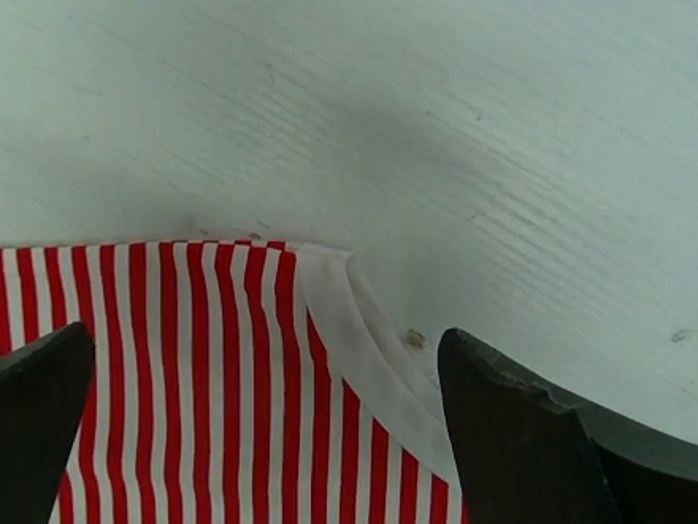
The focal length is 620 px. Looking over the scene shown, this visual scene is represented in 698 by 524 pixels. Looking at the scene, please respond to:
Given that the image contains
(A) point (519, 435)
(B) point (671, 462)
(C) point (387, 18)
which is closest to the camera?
(B) point (671, 462)

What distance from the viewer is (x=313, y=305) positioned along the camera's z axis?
17.9 cm

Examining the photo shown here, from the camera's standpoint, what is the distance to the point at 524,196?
6.73 inches

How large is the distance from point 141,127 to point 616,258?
134 mm

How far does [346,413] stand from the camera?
0.185 meters

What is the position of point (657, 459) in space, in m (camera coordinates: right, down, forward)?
(0.036, 0.023, 0.075)

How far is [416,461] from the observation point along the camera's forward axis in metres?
0.187

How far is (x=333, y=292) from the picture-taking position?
178mm

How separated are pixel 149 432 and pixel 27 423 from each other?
8.7 centimetres

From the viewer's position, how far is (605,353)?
0.179 m

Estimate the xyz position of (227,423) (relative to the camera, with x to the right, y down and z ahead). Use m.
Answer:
(-0.037, 0.049, 0.187)

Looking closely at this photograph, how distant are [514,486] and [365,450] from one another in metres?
0.092

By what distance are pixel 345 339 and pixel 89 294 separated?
0.078 m

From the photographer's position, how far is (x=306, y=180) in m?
0.172

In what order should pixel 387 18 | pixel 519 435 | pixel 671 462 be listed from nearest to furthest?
pixel 671 462, pixel 519 435, pixel 387 18

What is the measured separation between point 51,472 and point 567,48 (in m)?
0.156

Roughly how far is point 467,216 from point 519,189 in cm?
1.5

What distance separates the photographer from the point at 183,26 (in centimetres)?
16.4

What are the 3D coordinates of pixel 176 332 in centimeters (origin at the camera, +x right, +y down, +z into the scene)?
(-5.2, 2.1, 18.2)

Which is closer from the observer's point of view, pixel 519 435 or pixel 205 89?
pixel 519 435

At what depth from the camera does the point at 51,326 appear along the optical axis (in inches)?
7.22

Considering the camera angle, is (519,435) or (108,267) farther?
(108,267)

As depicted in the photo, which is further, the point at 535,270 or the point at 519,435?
the point at 535,270
